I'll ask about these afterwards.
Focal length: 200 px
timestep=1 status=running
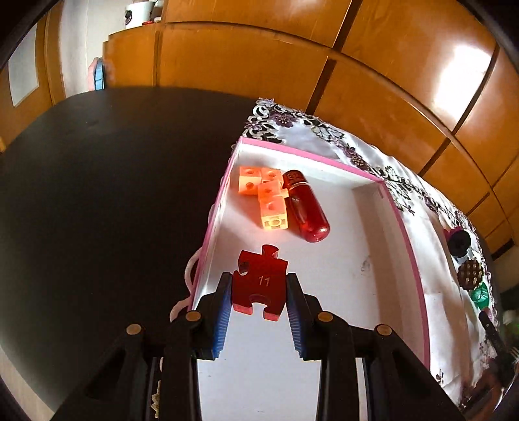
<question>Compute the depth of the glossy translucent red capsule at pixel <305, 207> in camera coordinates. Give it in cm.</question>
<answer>16.5</answer>
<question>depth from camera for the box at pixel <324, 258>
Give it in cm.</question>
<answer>16.3</answer>
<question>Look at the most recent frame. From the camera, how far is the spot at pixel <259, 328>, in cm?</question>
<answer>12.1</answer>
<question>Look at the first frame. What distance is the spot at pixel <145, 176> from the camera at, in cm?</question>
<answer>17.9</answer>
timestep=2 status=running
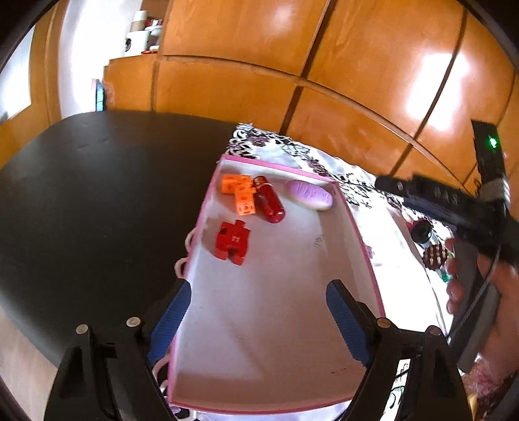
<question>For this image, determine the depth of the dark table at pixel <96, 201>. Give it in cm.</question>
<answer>20.1</answer>
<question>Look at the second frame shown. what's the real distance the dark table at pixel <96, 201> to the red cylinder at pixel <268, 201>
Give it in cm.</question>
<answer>23.2</answer>
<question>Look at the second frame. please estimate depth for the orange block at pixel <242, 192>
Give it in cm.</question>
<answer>23.8</answer>
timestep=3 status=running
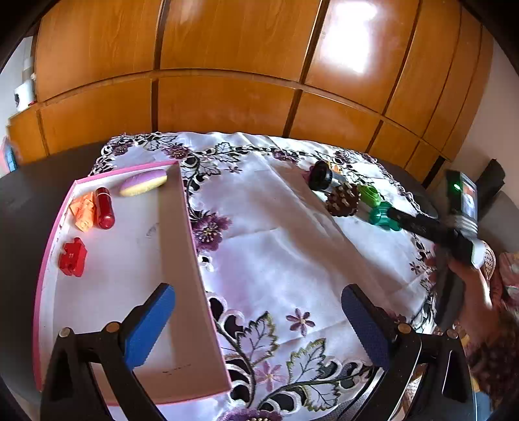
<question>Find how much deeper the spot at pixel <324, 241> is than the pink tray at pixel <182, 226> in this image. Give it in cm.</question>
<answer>3.9</answer>
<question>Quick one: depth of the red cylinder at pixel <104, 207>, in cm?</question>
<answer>19.8</answer>
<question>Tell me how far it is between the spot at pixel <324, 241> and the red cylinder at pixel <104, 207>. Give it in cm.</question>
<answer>29.9</answer>
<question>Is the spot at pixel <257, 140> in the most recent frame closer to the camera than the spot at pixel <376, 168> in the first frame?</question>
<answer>no</answer>
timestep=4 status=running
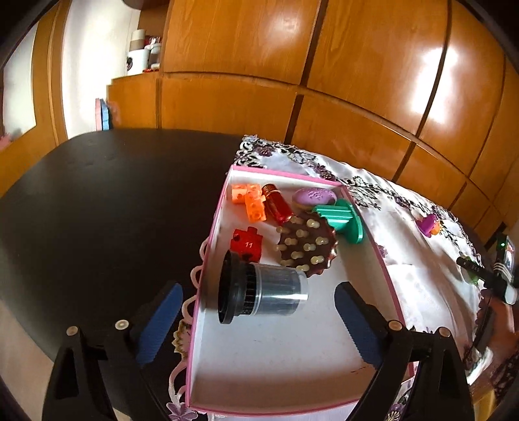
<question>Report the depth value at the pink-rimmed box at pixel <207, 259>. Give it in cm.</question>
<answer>17.2</answer>
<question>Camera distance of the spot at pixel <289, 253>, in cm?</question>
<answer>19.5</answer>
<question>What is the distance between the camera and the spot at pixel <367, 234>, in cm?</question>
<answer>22.8</answer>
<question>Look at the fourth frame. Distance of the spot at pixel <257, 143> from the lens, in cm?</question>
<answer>43.9</answer>
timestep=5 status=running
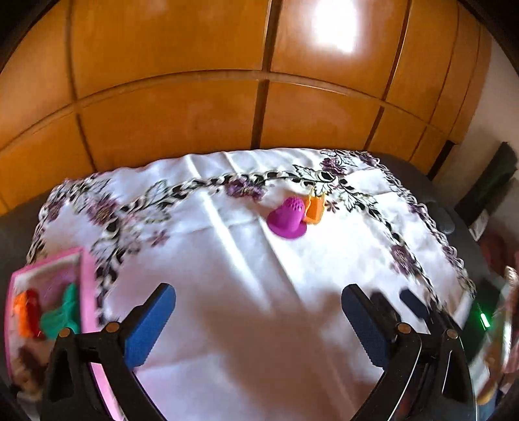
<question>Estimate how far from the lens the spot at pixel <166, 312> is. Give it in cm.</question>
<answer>9.0</answer>
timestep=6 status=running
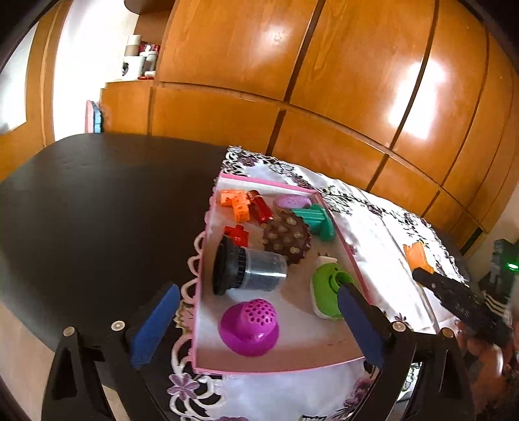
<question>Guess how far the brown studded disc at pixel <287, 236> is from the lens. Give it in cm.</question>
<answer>22.0</answer>
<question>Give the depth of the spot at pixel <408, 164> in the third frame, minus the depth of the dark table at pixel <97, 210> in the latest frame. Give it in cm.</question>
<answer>59.6</answer>
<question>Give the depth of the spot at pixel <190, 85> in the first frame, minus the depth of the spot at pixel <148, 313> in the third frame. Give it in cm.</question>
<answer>28.4</answer>
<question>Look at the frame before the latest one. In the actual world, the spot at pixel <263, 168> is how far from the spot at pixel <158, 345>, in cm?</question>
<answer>31.7</answer>
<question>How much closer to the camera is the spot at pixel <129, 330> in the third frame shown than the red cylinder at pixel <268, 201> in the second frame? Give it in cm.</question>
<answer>17.9</answer>
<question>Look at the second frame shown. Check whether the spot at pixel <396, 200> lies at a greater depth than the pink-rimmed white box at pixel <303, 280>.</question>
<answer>yes</answer>
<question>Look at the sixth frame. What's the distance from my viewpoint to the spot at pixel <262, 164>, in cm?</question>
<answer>47.0</answer>
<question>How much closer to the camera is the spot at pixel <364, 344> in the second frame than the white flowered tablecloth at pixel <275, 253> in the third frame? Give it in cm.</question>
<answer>17.3</answer>
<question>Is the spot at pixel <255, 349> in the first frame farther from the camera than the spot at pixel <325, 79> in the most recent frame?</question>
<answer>no</answer>
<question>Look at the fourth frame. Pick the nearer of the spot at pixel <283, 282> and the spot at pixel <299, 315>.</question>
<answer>spot at pixel <283, 282></answer>
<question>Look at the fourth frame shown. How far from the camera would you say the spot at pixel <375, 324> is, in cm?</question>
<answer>6.8</answer>
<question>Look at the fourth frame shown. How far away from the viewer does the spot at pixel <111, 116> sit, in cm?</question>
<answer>49.4</answer>
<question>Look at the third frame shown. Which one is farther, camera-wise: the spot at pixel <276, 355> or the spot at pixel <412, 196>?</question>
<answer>spot at pixel <412, 196></answer>
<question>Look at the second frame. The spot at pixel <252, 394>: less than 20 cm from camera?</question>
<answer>yes</answer>
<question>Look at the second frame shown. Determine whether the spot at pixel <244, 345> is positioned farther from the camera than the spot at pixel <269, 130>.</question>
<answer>no</answer>
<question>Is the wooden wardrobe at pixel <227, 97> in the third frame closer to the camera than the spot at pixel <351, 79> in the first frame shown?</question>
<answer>no</answer>
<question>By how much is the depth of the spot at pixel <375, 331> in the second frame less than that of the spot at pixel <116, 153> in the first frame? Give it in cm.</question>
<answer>12.5</answer>
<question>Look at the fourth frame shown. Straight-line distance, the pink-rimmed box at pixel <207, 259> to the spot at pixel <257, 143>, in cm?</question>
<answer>35.1</answer>
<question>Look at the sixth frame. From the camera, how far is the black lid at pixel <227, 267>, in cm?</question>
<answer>16.5</answer>
